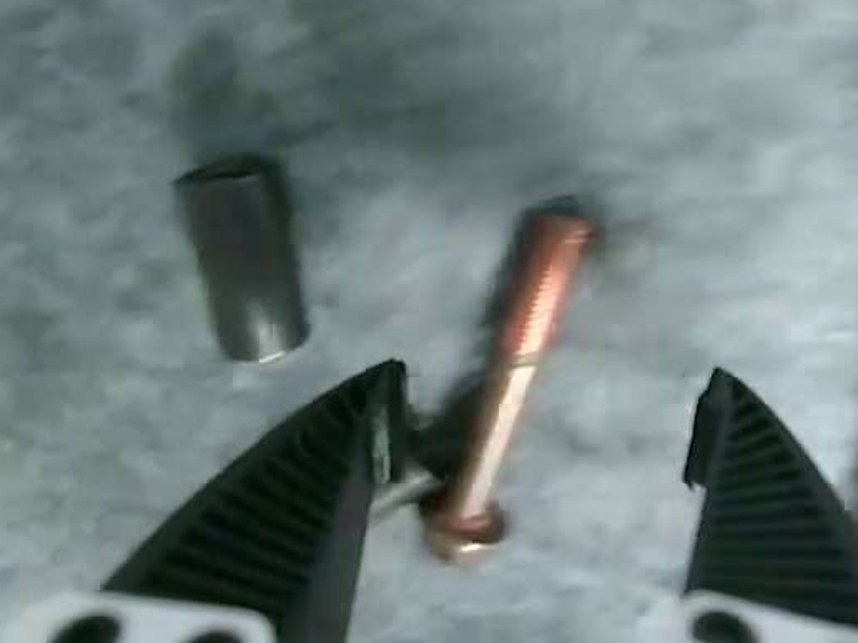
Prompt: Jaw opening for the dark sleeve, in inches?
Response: 0.7 in

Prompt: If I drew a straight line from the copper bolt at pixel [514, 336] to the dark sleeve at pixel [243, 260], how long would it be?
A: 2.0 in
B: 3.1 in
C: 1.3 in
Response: A

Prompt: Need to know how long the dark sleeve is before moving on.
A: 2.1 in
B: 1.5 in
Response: B

